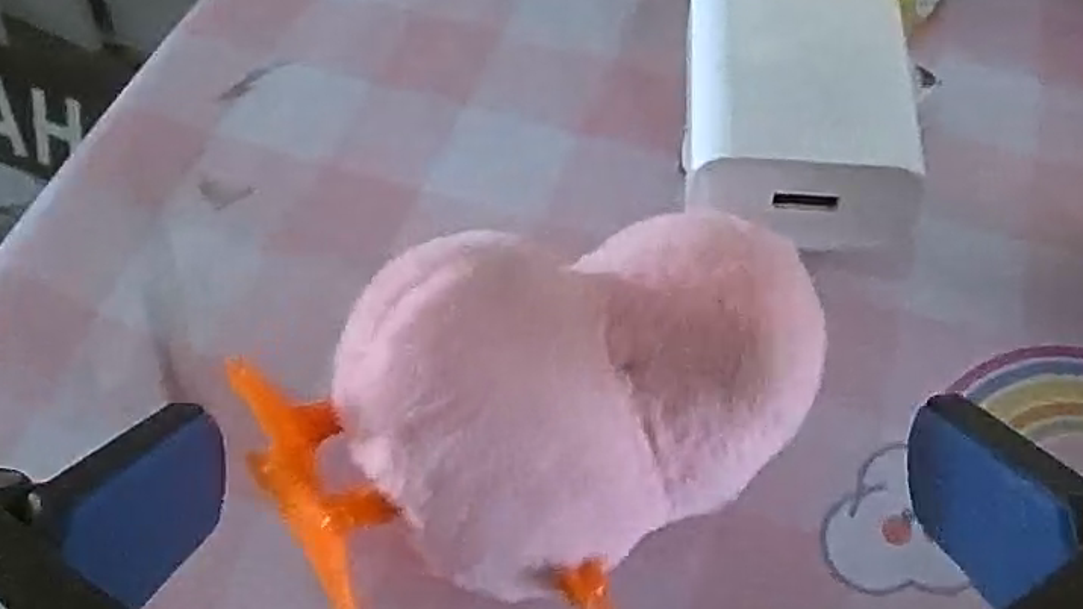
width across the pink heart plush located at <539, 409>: 4.8 cm
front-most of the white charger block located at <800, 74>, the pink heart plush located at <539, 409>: the pink heart plush
